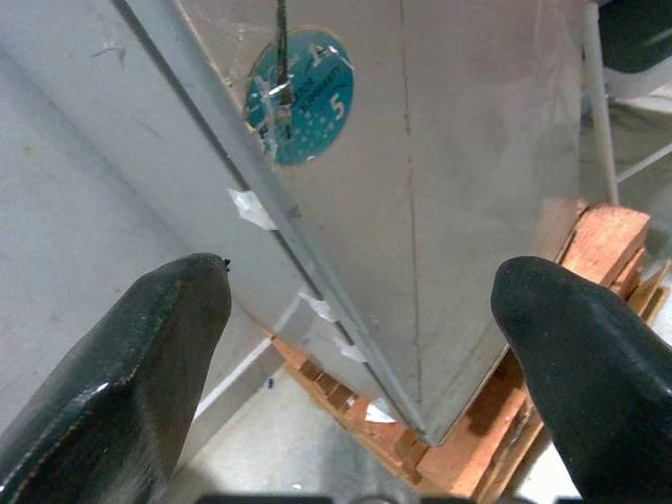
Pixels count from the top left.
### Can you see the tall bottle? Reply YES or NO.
NO

